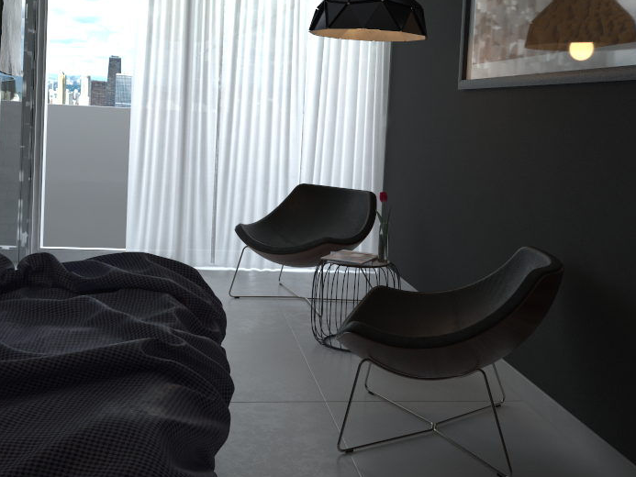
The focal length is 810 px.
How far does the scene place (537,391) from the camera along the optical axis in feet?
11.1

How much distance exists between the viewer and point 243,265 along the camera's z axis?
19.5 feet

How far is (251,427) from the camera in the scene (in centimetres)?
307

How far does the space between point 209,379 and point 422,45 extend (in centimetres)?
338

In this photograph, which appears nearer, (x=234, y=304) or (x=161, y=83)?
(x=234, y=304)

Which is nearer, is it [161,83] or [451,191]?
[451,191]

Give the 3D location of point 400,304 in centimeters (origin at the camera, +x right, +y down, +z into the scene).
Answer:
(34, 27, 340)

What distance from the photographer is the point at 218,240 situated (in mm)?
5859

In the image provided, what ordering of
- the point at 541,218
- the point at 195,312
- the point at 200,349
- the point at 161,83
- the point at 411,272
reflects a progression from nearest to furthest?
the point at 200,349 < the point at 195,312 < the point at 541,218 < the point at 411,272 < the point at 161,83

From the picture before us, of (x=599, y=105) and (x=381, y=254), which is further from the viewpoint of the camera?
(x=381, y=254)

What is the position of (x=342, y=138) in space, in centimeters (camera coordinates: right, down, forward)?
(18, -73, 589)

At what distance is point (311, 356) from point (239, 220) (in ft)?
6.83

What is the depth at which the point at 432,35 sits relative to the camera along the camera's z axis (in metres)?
4.87

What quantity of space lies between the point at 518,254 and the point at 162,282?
146cm

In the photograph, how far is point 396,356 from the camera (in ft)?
9.09

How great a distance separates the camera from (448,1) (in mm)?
4585

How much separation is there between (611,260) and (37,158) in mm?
4149

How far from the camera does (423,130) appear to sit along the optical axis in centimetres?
503

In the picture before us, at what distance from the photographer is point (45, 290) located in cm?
266

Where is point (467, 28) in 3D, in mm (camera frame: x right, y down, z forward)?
(793, -1108, 4215)

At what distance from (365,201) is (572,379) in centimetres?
227

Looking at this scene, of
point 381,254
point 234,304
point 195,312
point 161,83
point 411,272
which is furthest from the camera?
point 161,83

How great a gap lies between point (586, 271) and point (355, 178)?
313 cm
